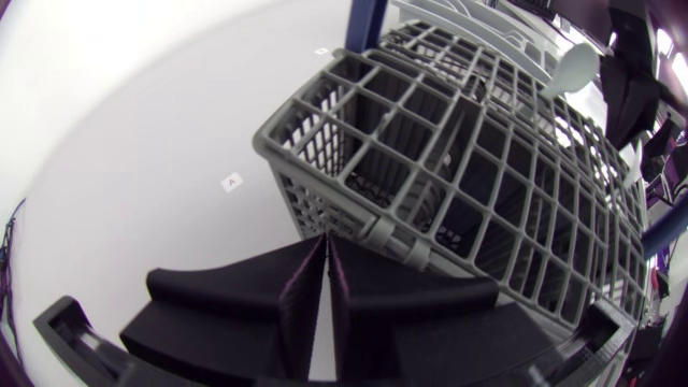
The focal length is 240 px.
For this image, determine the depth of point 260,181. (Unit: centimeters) 21.0
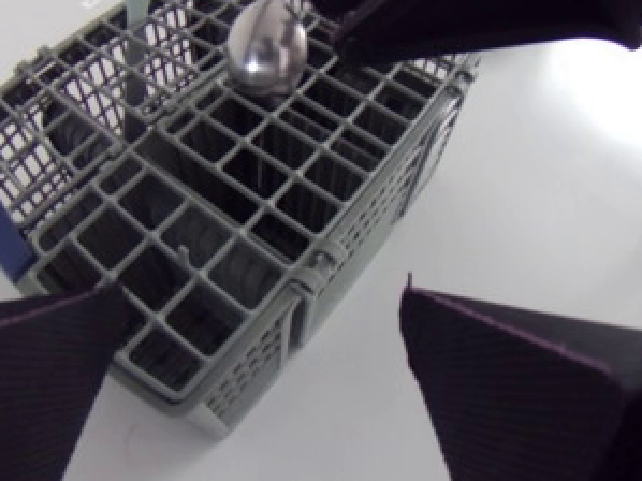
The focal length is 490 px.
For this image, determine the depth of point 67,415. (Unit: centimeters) 7.6
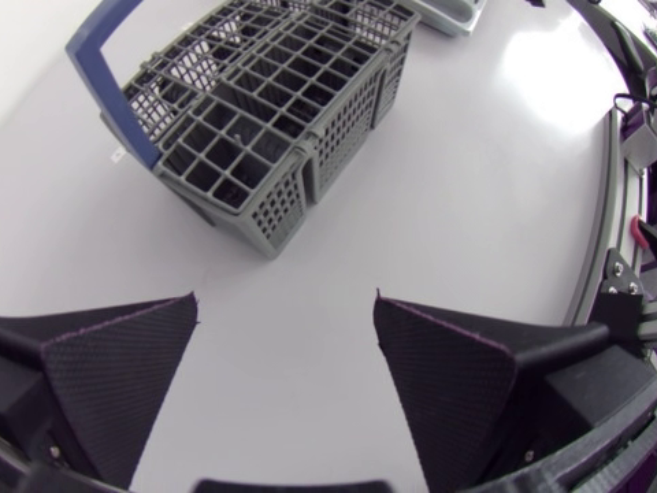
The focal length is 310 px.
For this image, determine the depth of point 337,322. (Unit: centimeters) 25.1
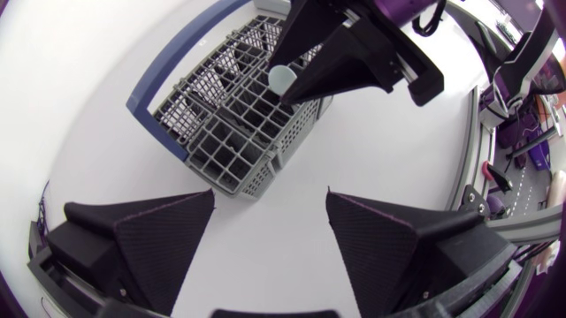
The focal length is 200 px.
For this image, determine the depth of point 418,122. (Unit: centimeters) 30.0
